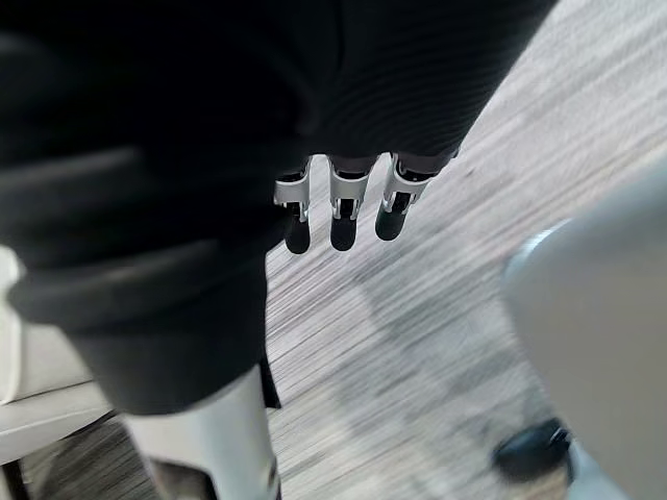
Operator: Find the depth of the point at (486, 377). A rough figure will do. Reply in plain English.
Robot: I'd say 495 millimetres.
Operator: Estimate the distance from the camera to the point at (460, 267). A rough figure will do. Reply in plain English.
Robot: 516 millimetres.
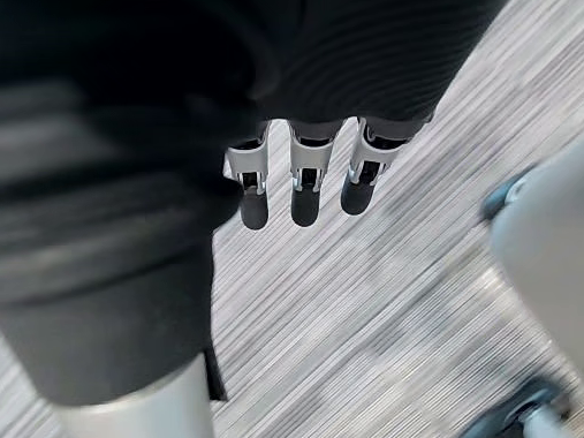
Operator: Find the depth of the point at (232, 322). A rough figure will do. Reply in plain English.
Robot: I'd say 565 millimetres.
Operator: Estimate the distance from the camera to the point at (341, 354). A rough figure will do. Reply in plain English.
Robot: 515 millimetres.
